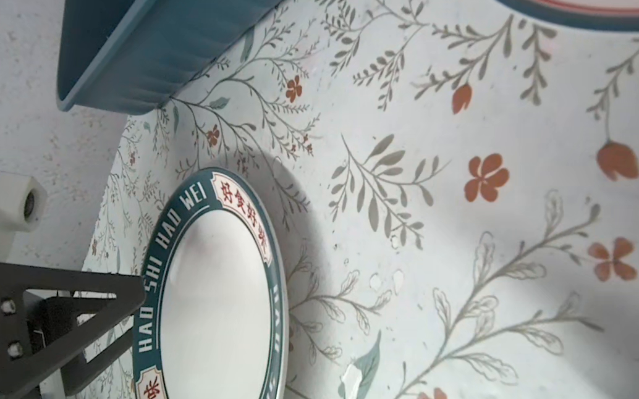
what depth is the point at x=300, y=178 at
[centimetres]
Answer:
roughly 22.1 centimetres
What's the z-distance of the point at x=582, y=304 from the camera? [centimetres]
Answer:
roughly 11.7 centimetres
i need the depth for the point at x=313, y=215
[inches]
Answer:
roughly 8.2 inches
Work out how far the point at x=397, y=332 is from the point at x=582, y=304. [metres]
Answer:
roughly 0.067 metres
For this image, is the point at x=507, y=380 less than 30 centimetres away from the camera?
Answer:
yep
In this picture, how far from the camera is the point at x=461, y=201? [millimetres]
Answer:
roughly 149 millimetres
